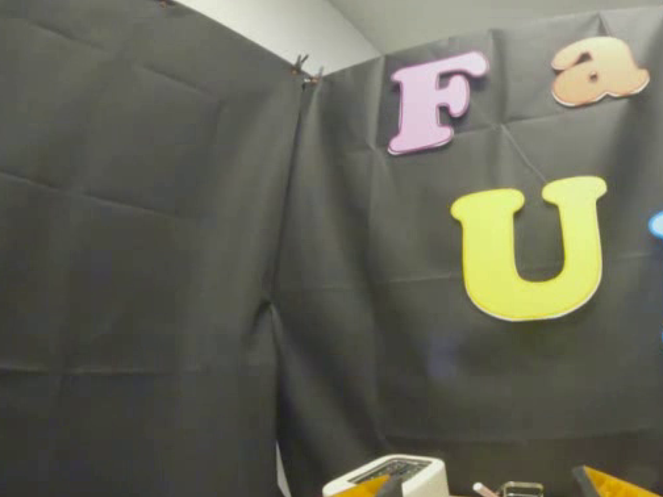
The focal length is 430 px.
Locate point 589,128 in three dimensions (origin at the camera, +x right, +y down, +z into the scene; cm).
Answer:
(55.1, -32.4, 77.6)

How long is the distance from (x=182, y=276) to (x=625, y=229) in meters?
0.992

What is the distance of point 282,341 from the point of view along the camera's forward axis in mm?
1094

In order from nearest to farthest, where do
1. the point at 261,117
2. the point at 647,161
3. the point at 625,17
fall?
1. the point at 647,161
2. the point at 625,17
3. the point at 261,117

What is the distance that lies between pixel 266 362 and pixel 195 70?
95.4 cm

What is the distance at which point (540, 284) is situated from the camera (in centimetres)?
76.5

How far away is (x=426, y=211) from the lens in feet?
3.178

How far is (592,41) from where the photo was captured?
842mm

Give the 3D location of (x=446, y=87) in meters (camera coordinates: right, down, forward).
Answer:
(0.284, -0.511, 1.060)

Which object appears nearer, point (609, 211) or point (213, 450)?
point (609, 211)

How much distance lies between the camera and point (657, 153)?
2.188 feet

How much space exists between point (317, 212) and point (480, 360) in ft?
2.012

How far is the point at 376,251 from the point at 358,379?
13.89 inches

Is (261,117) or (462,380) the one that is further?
(261,117)

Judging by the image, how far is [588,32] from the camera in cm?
85.2

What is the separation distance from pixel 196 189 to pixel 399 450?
2.903 feet

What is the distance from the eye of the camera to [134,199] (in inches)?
36.97

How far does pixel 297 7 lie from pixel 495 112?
1656 mm

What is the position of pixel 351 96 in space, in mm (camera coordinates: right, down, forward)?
(33, -541, 1268)

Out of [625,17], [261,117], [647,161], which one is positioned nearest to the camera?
[647,161]

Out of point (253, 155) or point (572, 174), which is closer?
point (572, 174)

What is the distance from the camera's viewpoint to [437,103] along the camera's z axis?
1056 mm

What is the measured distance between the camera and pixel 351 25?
92.02 inches
